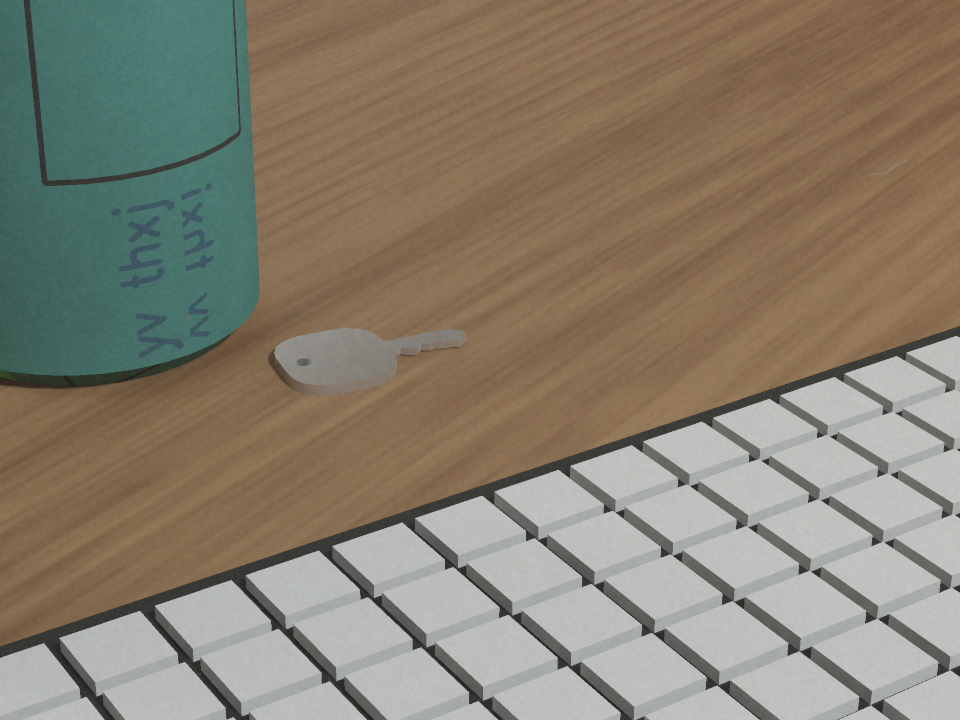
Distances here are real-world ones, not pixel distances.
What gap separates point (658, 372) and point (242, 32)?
129mm

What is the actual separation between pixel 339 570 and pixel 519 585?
3.5cm

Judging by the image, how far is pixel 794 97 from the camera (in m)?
0.676

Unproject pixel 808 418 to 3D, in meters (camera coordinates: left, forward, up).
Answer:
(-0.072, 0.456, -0.013)

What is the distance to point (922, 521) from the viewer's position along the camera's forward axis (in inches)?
16.50

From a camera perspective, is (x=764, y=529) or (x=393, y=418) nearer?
(x=764, y=529)

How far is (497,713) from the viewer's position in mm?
365

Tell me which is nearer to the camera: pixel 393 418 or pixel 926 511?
pixel 926 511

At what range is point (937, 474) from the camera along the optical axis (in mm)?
433

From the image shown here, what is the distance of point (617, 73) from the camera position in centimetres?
69.5

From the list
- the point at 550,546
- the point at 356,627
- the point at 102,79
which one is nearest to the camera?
the point at 356,627

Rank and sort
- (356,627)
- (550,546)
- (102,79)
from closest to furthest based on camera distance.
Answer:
(356,627)
(550,546)
(102,79)

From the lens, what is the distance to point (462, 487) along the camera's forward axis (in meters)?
0.460

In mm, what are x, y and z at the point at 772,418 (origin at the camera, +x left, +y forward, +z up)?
(-64, 453, -13)

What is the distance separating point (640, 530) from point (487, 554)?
0.106 ft

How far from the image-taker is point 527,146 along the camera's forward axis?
2.091ft

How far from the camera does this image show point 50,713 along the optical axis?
0.360m

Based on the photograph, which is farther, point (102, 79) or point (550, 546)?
point (102, 79)

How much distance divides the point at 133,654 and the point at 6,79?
5.81 inches

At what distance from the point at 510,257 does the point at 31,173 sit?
147 millimetres

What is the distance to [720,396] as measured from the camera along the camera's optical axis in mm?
497

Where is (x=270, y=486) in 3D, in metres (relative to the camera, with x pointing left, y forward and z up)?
(0.046, 0.459, -0.028)

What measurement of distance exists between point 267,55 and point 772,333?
0.830ft
